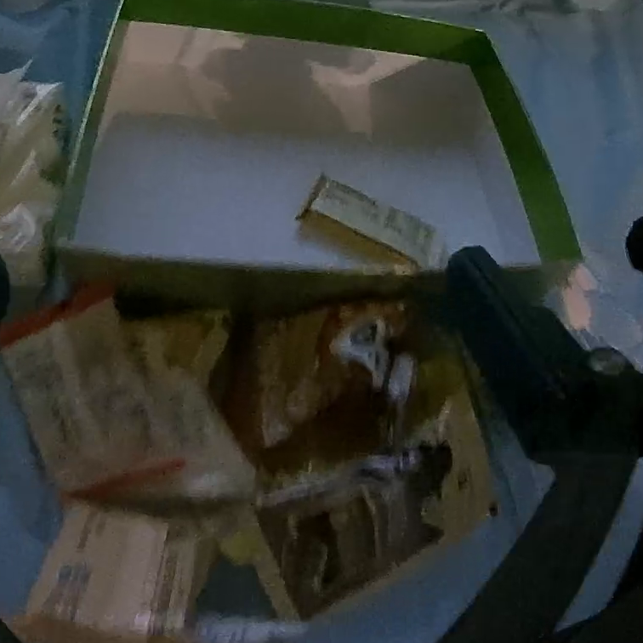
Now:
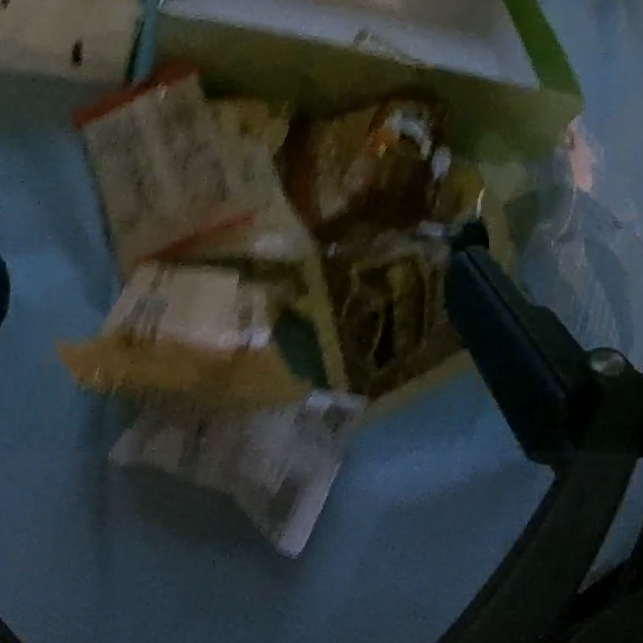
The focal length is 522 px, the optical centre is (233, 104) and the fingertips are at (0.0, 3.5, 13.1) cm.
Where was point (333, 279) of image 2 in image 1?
[270, 527]
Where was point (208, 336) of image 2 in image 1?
[125, 620]
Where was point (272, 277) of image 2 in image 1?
[210, 514]
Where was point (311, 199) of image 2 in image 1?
[255, 416]
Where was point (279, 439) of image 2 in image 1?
out of view
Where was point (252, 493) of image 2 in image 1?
out of view
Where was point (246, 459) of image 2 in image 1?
out of view
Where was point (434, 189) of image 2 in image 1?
[388, 417]
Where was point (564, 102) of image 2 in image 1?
[557, 266]
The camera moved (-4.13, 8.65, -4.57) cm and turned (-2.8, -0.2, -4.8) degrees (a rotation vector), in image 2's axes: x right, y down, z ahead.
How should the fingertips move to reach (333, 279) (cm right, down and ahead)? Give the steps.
Same point in image 1: (270, 527)
Lens distortion: too large to triangulate
Estimated depth ~ 20.9 cm
Right of the camera ~ 4.3 cm
Down from the camera ~ 7.4 cm
From the fingertips = (right, down, depth) - fingertips = (4.3, 7.4, 20.9) - (0.0, 3.5, 13.1) = (4.3, 3.9, 7.8) cm
Would closing now pinch that exact spot? no
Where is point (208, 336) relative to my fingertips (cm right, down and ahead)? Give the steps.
Same point in image 1: (125, 620)
Lens distortion: too large to triangulate
Estimated depth ~ 15.8 cm
Right of the camera ~ -0.8 cm
Down from the camera ~ 7.6 cm
From the fingertips = (right, down, depth) - fingertips = (-0.8, 7.6, 15.8) - (0.0, 3.5, 13.1) = (-0.8, 4.1, 2.7) cm
Would closing now pinch that exact spot? no
